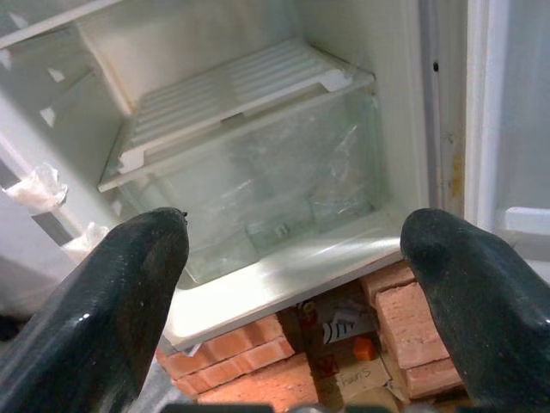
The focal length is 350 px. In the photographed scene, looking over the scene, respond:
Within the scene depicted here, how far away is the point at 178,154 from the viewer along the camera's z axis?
448 mm

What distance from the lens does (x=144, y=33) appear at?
1.945 ft

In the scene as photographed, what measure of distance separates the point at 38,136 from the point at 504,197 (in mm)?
455

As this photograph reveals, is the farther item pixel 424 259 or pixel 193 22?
pixel 193 22

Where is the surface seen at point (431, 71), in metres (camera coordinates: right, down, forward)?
(0.150, -0.129, 0.342)

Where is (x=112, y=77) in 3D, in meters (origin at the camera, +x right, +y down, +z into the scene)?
(-0.286, -0.222, 0.613)

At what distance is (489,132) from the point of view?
28.3 cm

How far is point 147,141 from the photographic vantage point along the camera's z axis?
449 millimetres

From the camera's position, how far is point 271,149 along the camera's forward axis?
478 millimetres

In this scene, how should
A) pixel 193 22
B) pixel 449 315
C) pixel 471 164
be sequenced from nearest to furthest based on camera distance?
pixel 449 315
pixel 471 164
pixel 193 22

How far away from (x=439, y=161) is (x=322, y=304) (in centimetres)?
45.0

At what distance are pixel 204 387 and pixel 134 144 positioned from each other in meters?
0.434

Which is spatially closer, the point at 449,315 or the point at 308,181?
the point at 449,315

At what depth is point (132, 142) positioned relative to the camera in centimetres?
46.3

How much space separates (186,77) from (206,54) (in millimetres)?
53

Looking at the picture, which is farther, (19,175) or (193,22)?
(193,22)

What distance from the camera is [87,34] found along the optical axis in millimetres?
572

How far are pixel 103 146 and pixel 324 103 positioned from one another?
0.318 metres

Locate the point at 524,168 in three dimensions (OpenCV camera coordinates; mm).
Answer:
(204, -30, 290)

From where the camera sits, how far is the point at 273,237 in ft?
1.858

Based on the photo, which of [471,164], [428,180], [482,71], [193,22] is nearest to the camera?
[482,71]

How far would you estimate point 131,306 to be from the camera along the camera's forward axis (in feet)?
0.213

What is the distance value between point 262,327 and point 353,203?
0.248 metres
